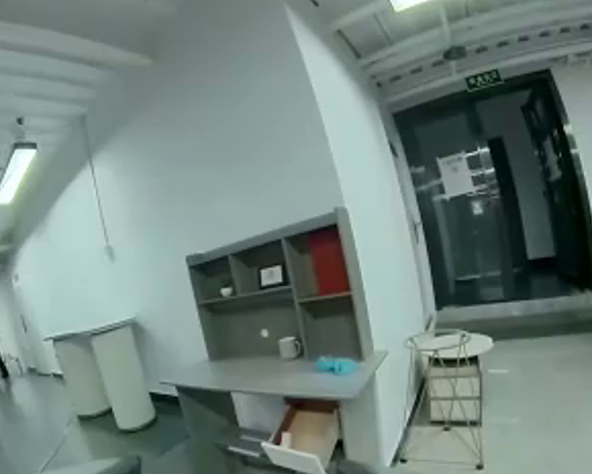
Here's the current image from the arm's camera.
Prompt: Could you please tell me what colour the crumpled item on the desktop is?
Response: The crumpled item on the desktop is light blue.

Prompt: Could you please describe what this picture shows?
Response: The picture shows a tilted view of an indoor space with a desk and shelf unit against a white wall, an open drawer beneath the desktop, a small wire-framed piece of furniture to the right, and a dark-framed glass doorway beyond it.

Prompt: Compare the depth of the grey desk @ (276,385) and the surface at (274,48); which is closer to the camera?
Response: the grey desk @ (276,385)

